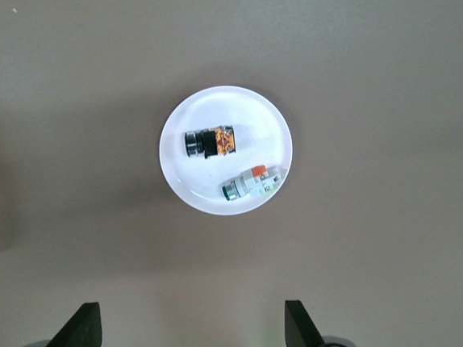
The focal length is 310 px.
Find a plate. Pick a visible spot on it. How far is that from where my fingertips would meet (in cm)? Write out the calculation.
Where the fingertips would meet: at (192, 307), depth: about 16.4 cm
Plate: at (196, 179), depth: about 46.6 cm
Ahead = object depth - fingertip depth = 46.6 - 16.4 = 30.2 cm
Right of the fingertips: about -1.4 cm
Down from the fingertips: about -8.0 cm
Total distance = sqrt(ahead^2 + right^2 + down^2) = sqrt(30.2^2 + (-1.4)^2 + (-8.0)^2) = 31.3 cm
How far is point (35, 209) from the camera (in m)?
0.496
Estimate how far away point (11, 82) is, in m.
0.420
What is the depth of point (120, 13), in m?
0.385
